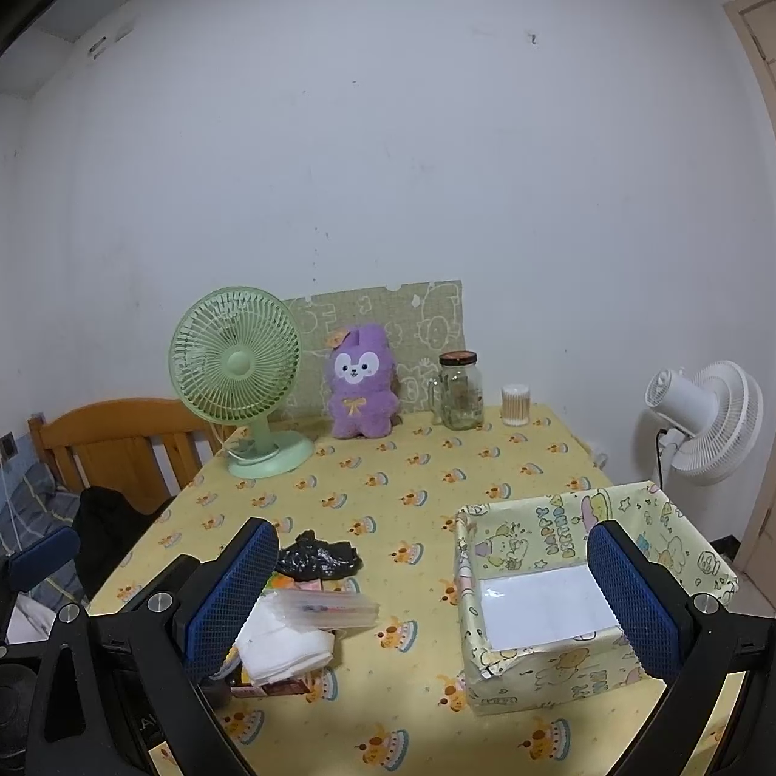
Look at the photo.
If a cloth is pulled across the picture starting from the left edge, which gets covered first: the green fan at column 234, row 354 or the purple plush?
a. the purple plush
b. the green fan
b

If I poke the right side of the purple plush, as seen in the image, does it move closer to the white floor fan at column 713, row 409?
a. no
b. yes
a

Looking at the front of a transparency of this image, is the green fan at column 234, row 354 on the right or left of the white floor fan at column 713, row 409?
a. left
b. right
a

